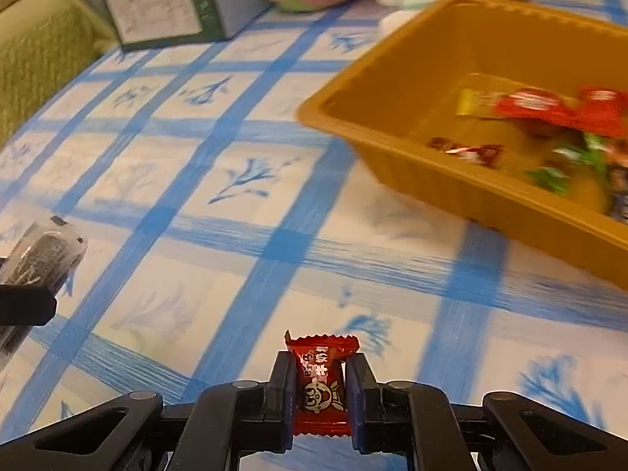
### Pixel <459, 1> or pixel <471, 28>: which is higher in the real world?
Pixel <459, 1>

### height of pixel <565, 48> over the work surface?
5 cm

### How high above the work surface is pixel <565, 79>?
2 cm

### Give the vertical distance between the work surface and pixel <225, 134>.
0 cm

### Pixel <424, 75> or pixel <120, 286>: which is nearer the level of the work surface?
Pixel <120, 286>

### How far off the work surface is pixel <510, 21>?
6 cm

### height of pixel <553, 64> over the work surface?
3 cm

